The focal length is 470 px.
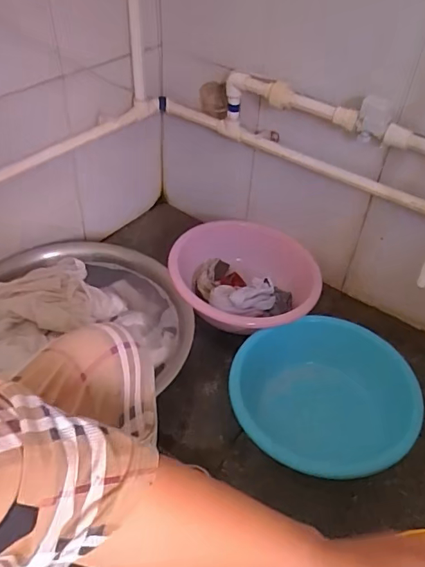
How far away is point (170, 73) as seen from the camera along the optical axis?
3.683 ft

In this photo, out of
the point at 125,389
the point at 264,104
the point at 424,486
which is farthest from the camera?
the point at 264,104

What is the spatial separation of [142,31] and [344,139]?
487 millimetres

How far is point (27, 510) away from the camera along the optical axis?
26.4 cm

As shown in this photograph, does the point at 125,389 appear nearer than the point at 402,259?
Yes

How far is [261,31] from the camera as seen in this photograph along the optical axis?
0.941 m

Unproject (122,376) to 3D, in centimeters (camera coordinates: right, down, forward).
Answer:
(-8.3, 8.6, 44.1)

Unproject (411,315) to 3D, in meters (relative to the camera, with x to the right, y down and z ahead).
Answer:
(0.465, 0.075, 1.058)

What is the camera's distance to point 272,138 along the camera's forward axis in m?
1.005

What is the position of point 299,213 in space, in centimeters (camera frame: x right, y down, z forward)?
(21.2, -16.8, 111.0)

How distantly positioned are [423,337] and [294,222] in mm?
410

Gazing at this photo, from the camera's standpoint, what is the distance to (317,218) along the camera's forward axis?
108.0cm

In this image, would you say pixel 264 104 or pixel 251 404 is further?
pixel 264 104

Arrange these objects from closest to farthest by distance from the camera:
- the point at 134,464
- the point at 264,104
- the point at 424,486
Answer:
the point at 134,464 < the point at 424,486 < the point at 264,104

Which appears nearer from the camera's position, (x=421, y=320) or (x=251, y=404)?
(x=251, y=404)

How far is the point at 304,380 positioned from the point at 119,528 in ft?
1.946

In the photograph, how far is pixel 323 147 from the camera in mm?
937

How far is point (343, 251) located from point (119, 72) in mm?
635

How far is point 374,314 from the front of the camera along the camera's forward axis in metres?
1.121

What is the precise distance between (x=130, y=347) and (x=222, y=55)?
0.830m

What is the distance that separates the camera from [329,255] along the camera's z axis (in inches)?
44.57

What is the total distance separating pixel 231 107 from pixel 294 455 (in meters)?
0.704

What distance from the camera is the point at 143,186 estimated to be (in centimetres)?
131.1
